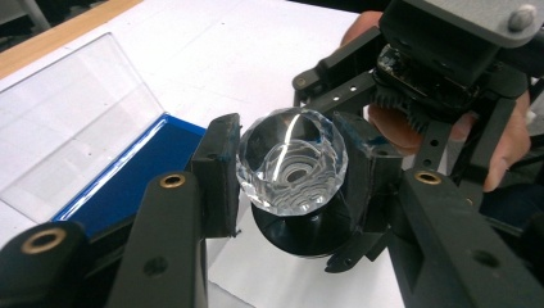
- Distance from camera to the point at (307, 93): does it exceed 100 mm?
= yes
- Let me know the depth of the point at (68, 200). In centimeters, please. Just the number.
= 23.0
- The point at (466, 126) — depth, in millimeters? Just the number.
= 131
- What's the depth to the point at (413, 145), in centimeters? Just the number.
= 15.7
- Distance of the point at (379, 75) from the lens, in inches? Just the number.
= 5.8
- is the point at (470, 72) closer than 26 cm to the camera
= yes
